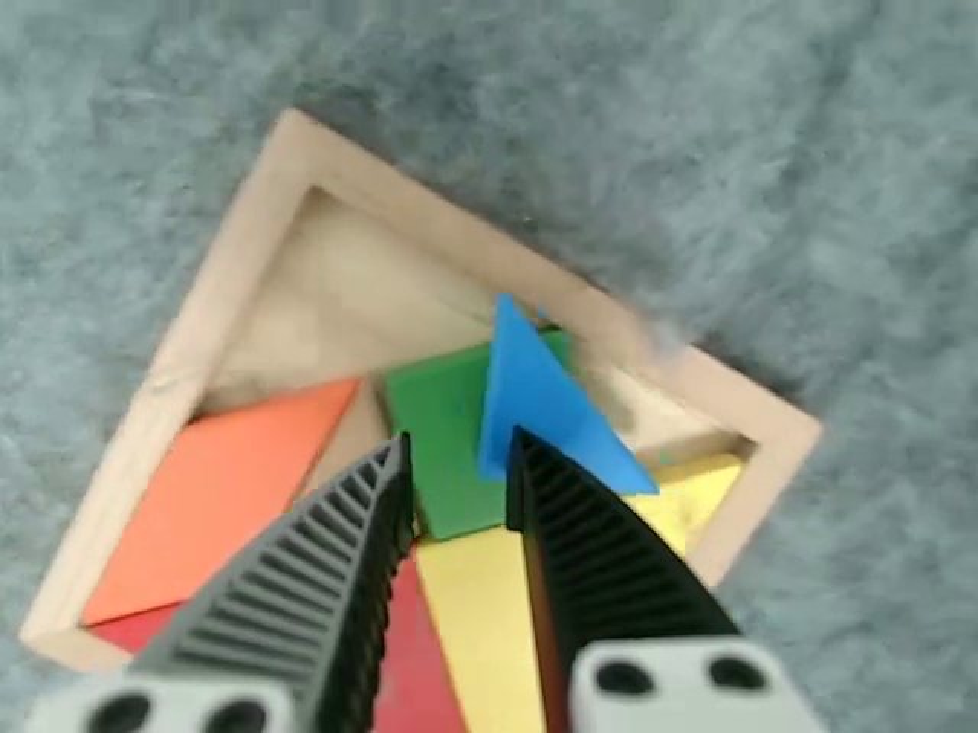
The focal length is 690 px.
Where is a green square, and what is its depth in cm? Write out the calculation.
Pixel: (436, 396)
Endpoints: (434, 358), (477, 530)
Size in the image = √((477 − 434)² + (530 − 358)²) = 177 px
True size ≈ 3.4 cm
Distance from the camera = focal length × true size ÷ size in the image = 690 × 3.4 ÷ 177 = 13.3 cm
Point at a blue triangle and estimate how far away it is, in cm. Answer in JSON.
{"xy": [531, 393], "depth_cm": 12.8}
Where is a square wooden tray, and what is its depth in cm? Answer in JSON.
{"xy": [341, 271], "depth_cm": 13.2}
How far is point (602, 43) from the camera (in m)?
0.127
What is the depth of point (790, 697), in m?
0.071
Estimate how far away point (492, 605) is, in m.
0.139
